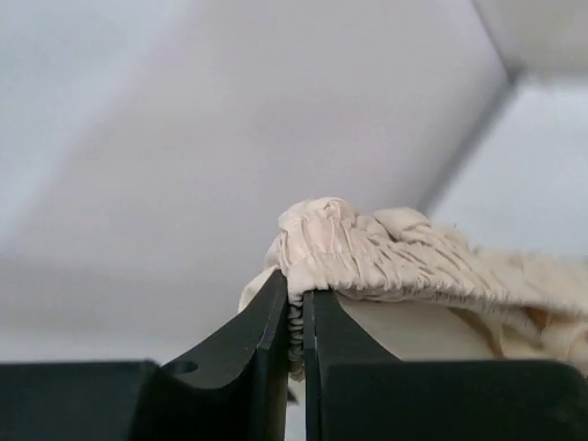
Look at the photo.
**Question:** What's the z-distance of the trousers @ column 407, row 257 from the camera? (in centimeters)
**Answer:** 14.1 centimeters

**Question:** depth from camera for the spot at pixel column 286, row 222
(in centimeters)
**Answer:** 14.5 centimeters

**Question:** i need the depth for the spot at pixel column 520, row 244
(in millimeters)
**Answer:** 691 millimeters

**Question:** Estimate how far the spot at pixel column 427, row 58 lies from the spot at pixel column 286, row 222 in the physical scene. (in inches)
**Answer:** 31.6 inches

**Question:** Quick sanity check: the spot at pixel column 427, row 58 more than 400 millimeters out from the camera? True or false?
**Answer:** True

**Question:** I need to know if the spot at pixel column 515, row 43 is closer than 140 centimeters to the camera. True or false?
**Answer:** True

